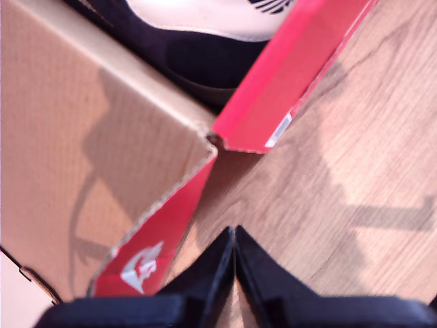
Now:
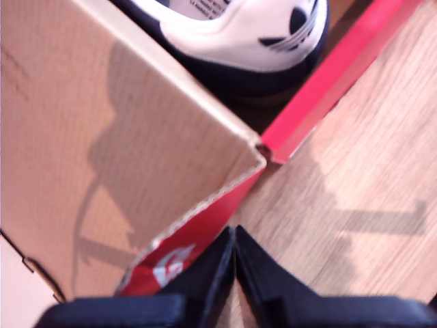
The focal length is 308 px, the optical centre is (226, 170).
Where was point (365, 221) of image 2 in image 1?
[375, 209]
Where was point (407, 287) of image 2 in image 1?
[417, 276]
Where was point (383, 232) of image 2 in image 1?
[393, 221]
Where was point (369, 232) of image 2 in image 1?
[379, 221]
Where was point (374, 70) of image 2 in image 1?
[387, 55]
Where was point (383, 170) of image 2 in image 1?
[394, 157]
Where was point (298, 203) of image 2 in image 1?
[306, 190]
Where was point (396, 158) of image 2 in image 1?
[408, 145]
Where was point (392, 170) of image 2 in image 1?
[404, 157]
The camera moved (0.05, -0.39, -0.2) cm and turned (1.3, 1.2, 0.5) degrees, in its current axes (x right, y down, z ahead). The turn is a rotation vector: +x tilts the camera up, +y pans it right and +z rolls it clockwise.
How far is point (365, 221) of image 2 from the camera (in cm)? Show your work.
In image 1: (375, 209)
Lens distortion: small
Without the rotation = (375, 209) rotated by (-1.3, -1.2, -0.5) degrees = (368, 214)
Disparity in y = 214 - 221 = -7 px, too small to triangulate
Depth ≈ 18.4 cm
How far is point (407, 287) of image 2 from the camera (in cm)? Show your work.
In image 1: (417, 276)
Lens distortion: small
Without the rotation = (417, 276) rotated by (-1.3, -1.2, -0.5) degrees = (411, 281)
Disparity in y = 281 - 287 = -6 px, too small to triangulate
Depth ≈ 17.8 cm
